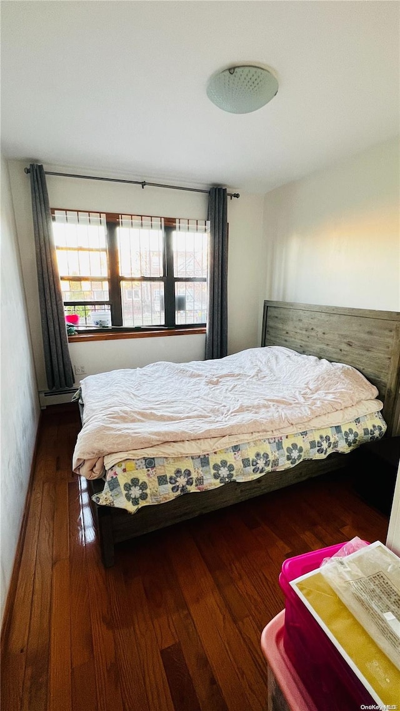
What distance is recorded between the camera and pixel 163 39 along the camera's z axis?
4.56 feet

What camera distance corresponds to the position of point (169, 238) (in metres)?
3.49

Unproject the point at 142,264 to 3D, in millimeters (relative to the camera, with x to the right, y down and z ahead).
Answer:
(-676, -1060, 3447)

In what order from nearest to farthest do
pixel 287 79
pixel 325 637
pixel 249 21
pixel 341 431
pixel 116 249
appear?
pixel 325 637 → pixel 249 21 → pixel 287 79 → pixel 341 431 → pixel 116 249

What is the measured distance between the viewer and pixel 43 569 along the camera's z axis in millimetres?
1526

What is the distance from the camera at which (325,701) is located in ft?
1.95

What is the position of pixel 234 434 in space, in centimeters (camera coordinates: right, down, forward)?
(20, 46, 173)

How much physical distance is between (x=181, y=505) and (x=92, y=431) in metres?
0.64

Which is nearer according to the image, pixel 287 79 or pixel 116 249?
pixel 287 79

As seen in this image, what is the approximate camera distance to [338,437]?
1.99 metres

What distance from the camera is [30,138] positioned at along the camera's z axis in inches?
91.7

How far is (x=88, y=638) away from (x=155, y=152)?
322cm

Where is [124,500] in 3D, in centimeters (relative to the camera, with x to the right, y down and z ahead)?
(-36, 69, 141)

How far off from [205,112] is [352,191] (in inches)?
56.1

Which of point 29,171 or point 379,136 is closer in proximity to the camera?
point 379,136

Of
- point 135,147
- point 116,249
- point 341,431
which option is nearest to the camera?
point 341,431

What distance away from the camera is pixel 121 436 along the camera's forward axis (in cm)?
156

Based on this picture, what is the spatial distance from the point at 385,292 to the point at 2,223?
2960 millimetres

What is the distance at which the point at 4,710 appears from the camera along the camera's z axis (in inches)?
39.6

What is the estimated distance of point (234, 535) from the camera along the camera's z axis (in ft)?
5.64

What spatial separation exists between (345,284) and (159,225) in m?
2.10

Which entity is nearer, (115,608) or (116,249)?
(115,608)

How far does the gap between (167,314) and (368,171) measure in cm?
242
